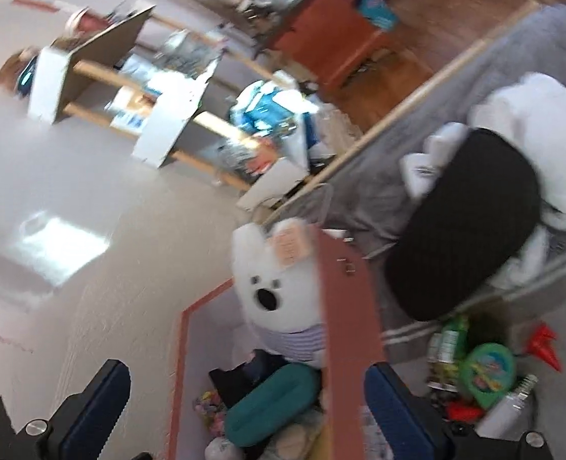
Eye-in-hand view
Am I right that the spot at pixel [117, 102] is closer to the camera than the spot at pixel [446, 288], or not?
No.
I need to know which is nearer the camera, the spot at pixel [133, 179] or the spot at pixel [497, 279].
spot at pixel [497, 279]
Is the spot at pixel [499, 296] located more distant from the camera compared to the spot at pixel [84, 134]?
No.
Tell me how far into the scene the spot at pixel [86, 363] sits, measured from the camera. Answer in cm.
38.4
